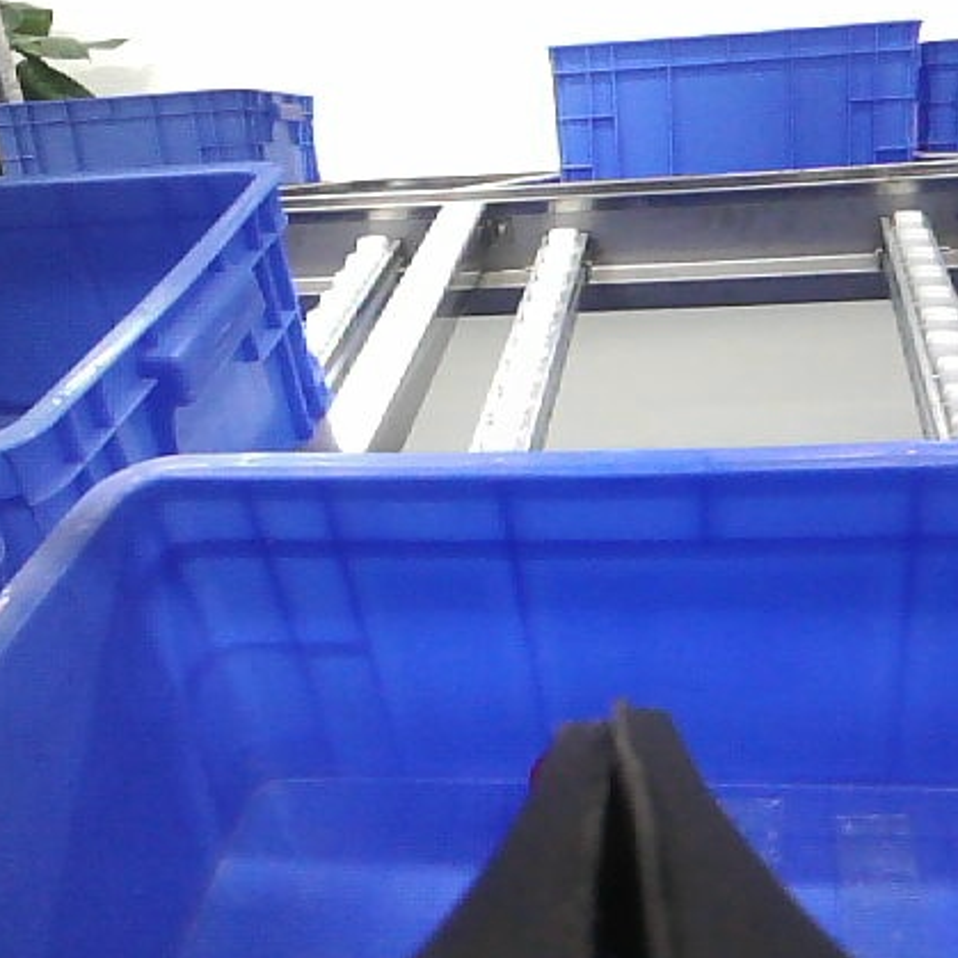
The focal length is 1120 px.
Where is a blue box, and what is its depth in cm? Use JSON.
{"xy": [778, 99], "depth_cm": 134.5}
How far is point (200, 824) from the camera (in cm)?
44.5
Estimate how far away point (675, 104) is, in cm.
135.7
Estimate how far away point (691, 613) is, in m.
0.41
